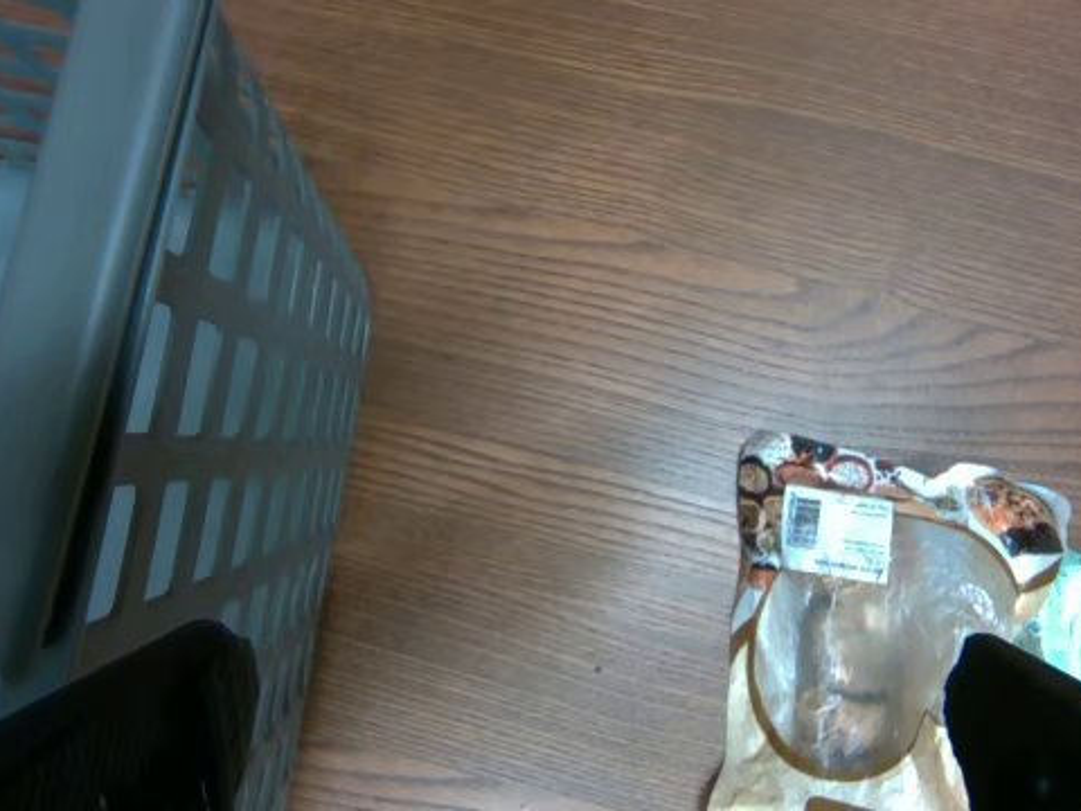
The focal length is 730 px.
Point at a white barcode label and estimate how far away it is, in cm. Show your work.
Location: (834, 521)
Opposite edges: (782, 526), (891, 542)
Apparent size = sqrt((891 - 782)**2 + (542 - 526)**2) = 110 px
Physical size ~ 4.9 cm
Distance from the camera = focal length * physical size / apparent size = 730 * 4.9 / 110 = 32.5 cm
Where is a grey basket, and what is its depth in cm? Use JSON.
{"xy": [120, 289], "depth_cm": 10.5}
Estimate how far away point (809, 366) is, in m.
0.380
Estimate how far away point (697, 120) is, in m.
0.390
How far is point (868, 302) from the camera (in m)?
0.383
